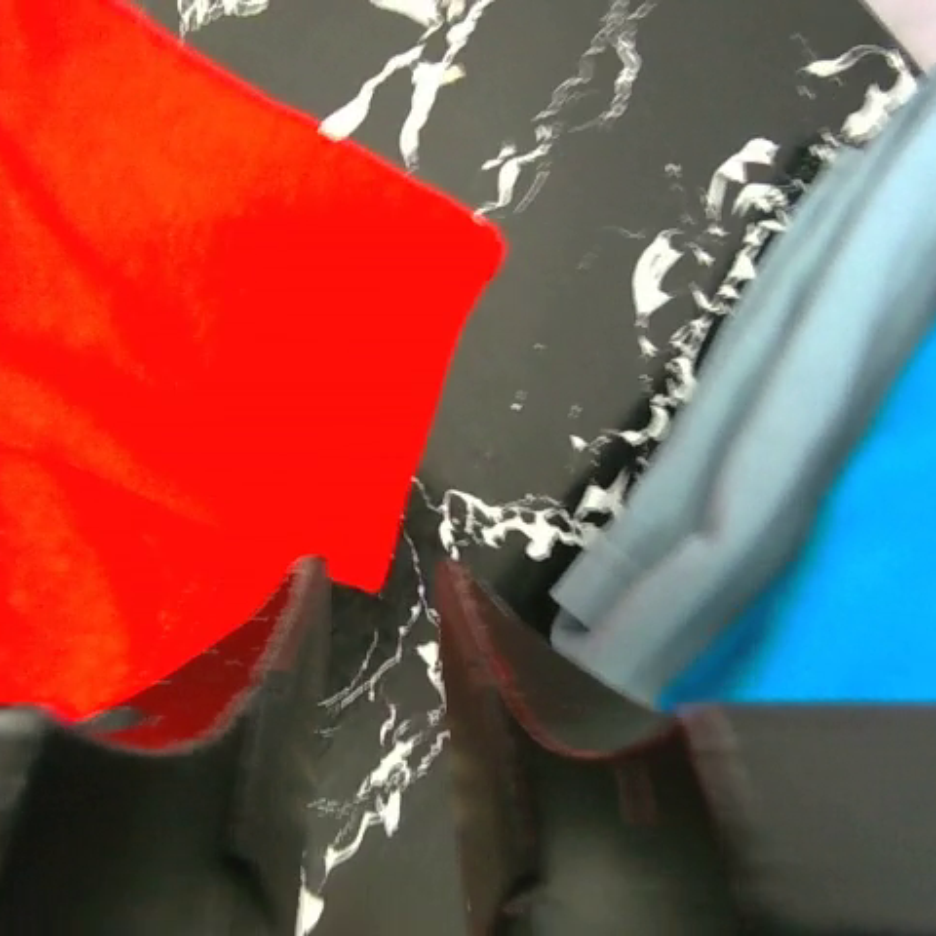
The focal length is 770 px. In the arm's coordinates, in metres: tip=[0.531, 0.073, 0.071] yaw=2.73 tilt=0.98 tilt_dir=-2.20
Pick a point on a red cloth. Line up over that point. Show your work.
Red cloth: at (104, 332)
Where the gripper would land: (319, 564)
Offset right in the picture ≈ -0.054 m
Offset up in the picture ≈ 0.057 m
Picture right, in the arm's axes = (cos(yaw), sin(yaw)) = (cos(2.73), sin(2.73)) = (-0.916, 0.400)
Picture up, in the arm's axes = (-sin(yaw), cos(yaw)) = (-0.400, -0.916)
Move = offset right × picture right + offset up × picture up = -0.054 × (-0.916, 0.400) + 0.057 × (-0.400, -0.916) = (0.027, -0.074) m
New position = tip + move = (0.531, 0.073) + (0.027, -0.074) = (0.558, -0.001) m
Length of the move = √(0.027² + (-0.074)²) = 0.079 m
Lined up before moving (within 0.02 m)? 0.079 ≥ 0.02, so no
